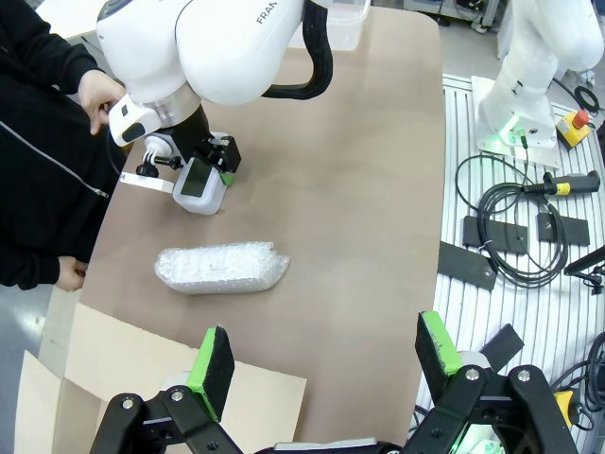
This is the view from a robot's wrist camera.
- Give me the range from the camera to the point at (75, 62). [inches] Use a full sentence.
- The range from the camera to the point at (75, 62) is 18.4in.
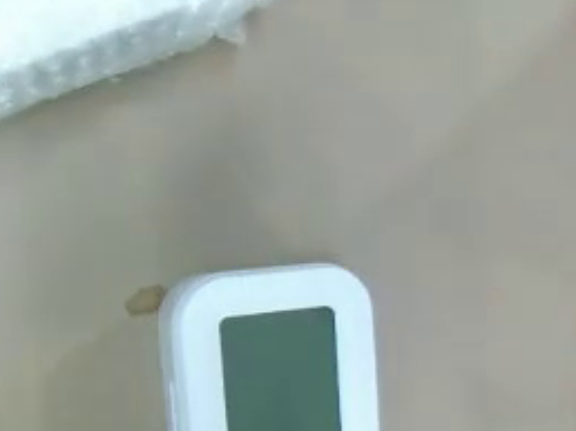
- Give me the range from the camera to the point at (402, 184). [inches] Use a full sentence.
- The range from the camera to the point at (402, 184) is 13.1in.
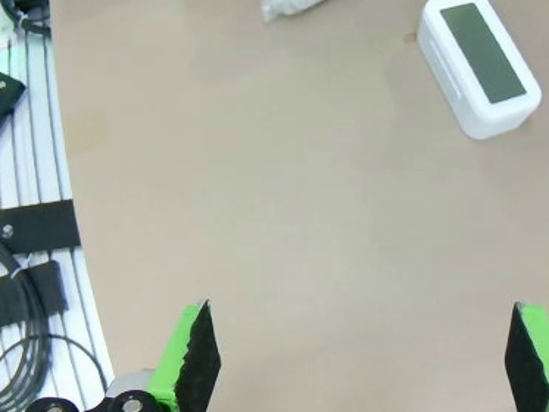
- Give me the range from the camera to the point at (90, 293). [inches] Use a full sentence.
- The range from the camera to the point at (90, 293) is 23.2in.
